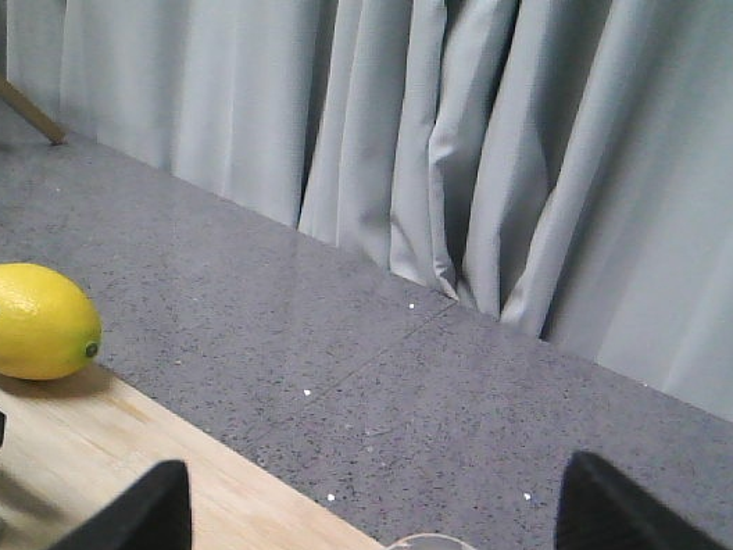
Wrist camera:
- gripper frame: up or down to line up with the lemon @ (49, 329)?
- down
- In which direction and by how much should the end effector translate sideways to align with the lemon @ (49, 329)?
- left by 18.1 cm
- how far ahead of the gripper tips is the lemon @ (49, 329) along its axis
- 25.3 cm
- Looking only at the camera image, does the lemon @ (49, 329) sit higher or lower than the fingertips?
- higher
